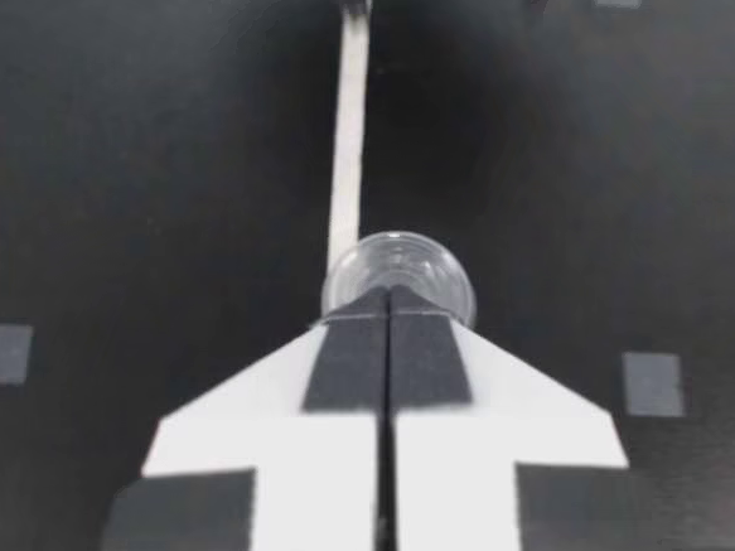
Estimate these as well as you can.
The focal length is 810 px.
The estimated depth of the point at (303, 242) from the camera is 10.8 inches.
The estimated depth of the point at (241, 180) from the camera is 11.1 inches.
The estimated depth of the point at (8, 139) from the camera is 11.2 inches.
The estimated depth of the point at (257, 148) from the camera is 11.3 inches.
